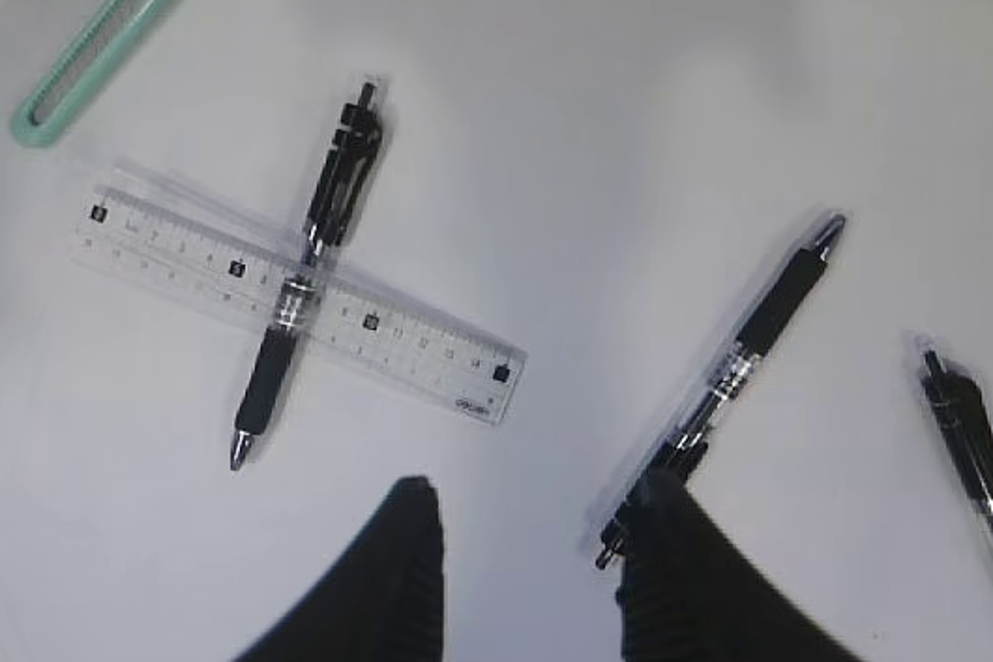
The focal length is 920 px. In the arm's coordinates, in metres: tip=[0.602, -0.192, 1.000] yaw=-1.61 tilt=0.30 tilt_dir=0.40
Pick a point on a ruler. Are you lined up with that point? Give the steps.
Ruler: pixel (409, 353)
Going straight down, the gripper lands at: (587, 286)
Error right in the image ≈ -0.064 m
Error up in the image ≈ -0.026 m
Image right, in the arm's axes = (cos(yaw), sin(yaw)) = (cos(-1.61), sin(-1.61)) = (-0.039, -0.999)
Image up, in the arm's axes = (-sin(yaw), cos(yaw)) = (0.999, -0.039)
Move = error right × image right + error up × image up = -0.064 × (-0.039, -0.999) + (-0.026) × (0.999, -0.039) = (-0.023, 0.065) m
New position = tip + move = (0.602, -0.192) + (-0.023, 0.065) = (0.579, -0.127) m
Length of the move = √((-0.023)² + 0.065²) = 0.069 m
Lined up (within 0.02 m)? 0.069 ≥ 0.02, so no
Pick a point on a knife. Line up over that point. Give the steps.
Knife: pixel (109, 15)
Going straight down, the gripper lands at: (587, 286)
Error right in the image ≈ -0.175 m
Error up in the image ≈ 0.094 m
Image right, in the arm's axes = (cos(yaw), sin(yaw)) = (cos(-1.61), sin(-1.61)) = (-0.039, -0.999)
Image up, in the arm's axes = (-sin(yaw), cos(yaw)) = (0.999, -0.039)
Move = error right × image right + error up × image up = -0.175 × (-0.039, -0.999) + 0.094 × (0.999, -0.039) = (0.101, 0.171) m
New position = tip + move = (0.602, -0.192) + (0.101, 0.171) = (0.703, -0.021) m
Length of the move = √(0.101² + 0.171²) = 0.199 m
Lined up before the move (within 0.02 m)? 0.199 ≥ 0.02, so no
